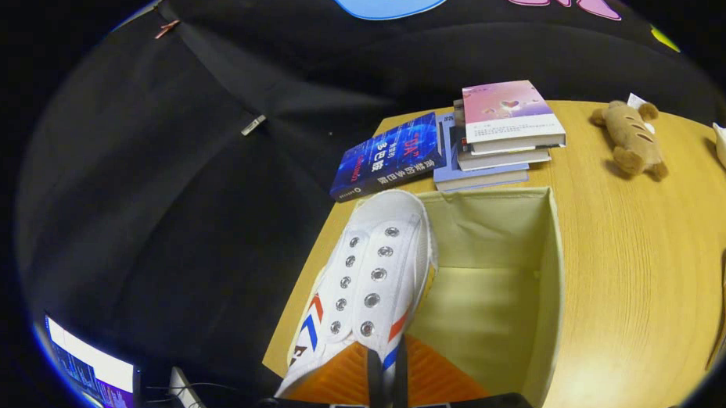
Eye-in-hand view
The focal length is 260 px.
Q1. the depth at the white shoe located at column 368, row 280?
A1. 14 centimetres.

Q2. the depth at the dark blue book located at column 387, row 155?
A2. 52 centimetres.

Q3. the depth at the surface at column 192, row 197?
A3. 69 centimetres.

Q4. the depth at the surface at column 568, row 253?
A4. 26 centimetres.

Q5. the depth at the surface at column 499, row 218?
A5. 22 centimetres.

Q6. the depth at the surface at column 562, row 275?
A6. 12 centimetres.

